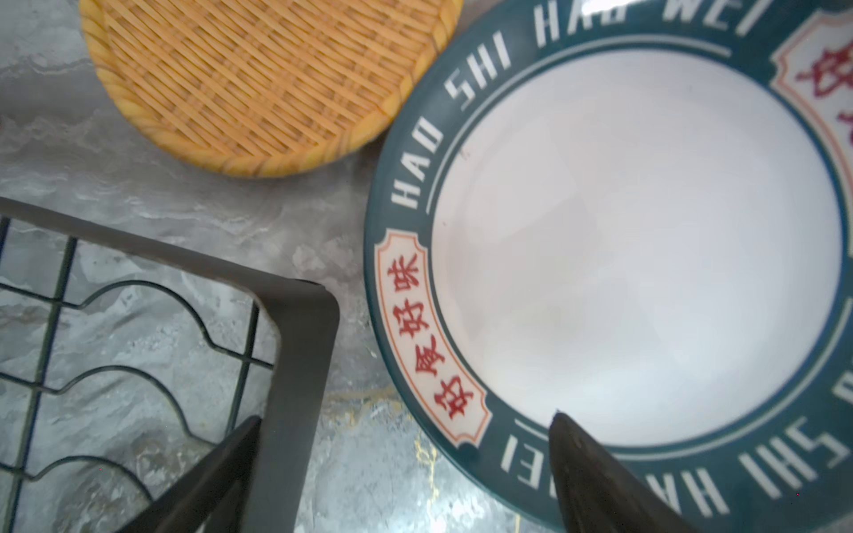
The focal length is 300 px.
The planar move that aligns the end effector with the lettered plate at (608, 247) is 9.1 centimetres to the right and 3.4 centimetres up.
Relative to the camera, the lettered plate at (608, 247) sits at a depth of 13.1 centimetres.
